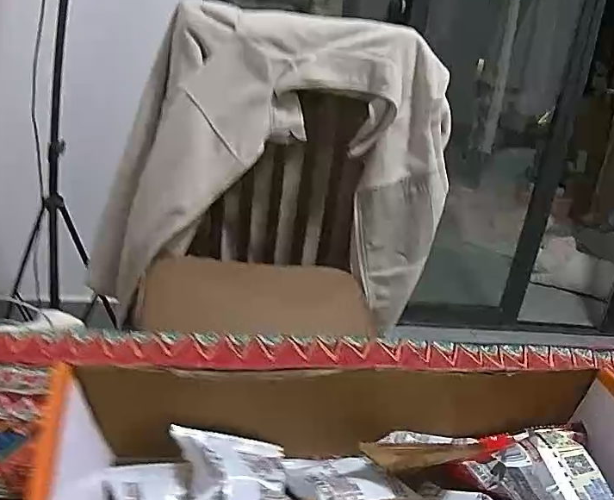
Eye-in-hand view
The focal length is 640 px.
Operator: Point to a beige jacket.
Robot: (272, 134)
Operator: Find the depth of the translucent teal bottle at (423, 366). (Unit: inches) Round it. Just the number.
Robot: Can't see any translucent teal bottle
